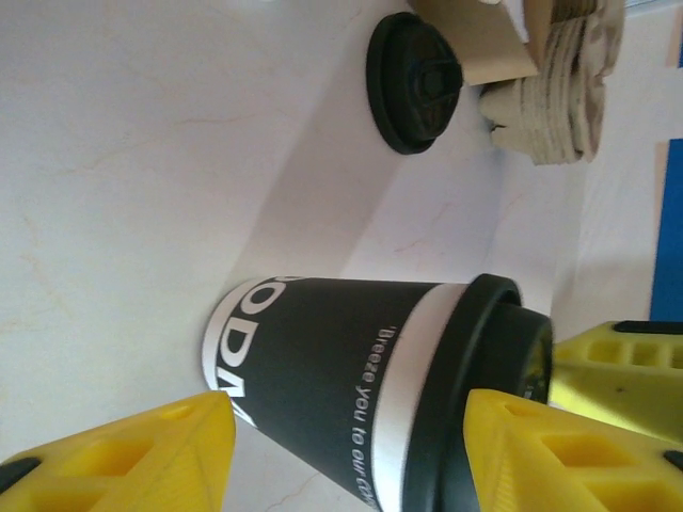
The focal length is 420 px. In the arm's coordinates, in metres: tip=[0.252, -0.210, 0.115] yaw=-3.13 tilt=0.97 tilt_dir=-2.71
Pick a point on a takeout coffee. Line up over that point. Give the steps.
Takeout coffee: at (310, 352)
Spot straight below the gripper: (132, 334)
Offset right in the image: about 0.024 m
Offset up in the image: about 0.000 m
Image right, in the arm's axes = (cos(yaw), sin(yaw)) = (cos(-3.13), sin(-3.13)) = (-1.000, -0.012)
Image up, in the arm's axes = (-sin(yaw), cos(yaw)) = (0.012, -1.000)
Move = offset right * image right + offset up * image up = 0.024 * (-1.000, -0.012) + 0.000 * (0.012, -1.000) = (-0.024, 0.000) m
New position = tip + move = (0.252, -0.210) + (-0.024, 0.000) = (0.228, -0.210) m
Distance to move = sqrt((-0.024)^2 + 0.000^2) = 0.024 m
Lined up already (within 0.02 m)? 0.024 >= 0.02, so no
